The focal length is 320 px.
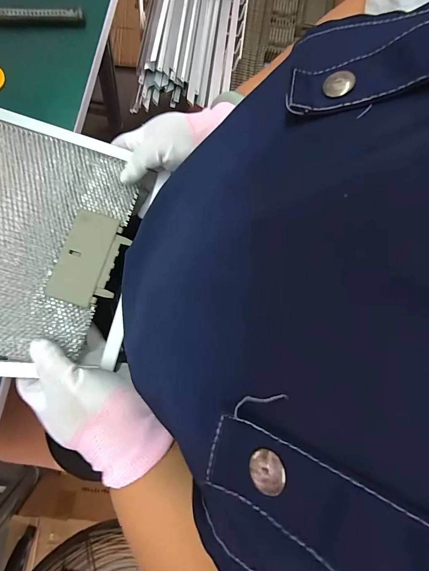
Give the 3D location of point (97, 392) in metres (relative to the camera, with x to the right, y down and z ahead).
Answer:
(-0.088, 0.073, 0.232)

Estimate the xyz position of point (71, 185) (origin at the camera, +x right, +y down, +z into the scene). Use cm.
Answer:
(-14.3, -10.2, 28.2)

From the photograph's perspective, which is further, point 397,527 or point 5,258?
point 5,258

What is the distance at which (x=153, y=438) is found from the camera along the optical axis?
0.239 m

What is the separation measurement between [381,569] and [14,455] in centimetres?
48.6

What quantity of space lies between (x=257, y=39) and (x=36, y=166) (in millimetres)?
687

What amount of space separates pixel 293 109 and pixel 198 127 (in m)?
0.137

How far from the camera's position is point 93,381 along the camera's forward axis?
237 millimetres

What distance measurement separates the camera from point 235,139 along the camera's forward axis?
0.202 m

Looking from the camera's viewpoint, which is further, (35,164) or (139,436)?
(35,164)

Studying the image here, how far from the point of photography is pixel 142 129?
0.909 ft

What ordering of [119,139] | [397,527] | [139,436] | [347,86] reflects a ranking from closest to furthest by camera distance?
1. [397,527]
2. [347,86]
3. [139,436]
4. [119,139]

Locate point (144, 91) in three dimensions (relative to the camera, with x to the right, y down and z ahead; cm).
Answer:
(-13.0, -35.3, 50.6)

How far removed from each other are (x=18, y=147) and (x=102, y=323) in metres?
0.194

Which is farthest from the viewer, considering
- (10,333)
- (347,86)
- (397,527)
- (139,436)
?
(10,333)

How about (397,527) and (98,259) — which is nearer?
(397,527)

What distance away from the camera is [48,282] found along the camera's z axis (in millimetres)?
270

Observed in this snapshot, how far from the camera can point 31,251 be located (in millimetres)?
272

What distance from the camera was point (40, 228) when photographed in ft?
0.903

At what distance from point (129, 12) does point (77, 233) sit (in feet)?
3.999

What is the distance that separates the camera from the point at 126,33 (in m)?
1.037

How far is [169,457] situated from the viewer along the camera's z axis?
0.772 ft

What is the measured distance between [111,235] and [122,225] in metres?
0.014
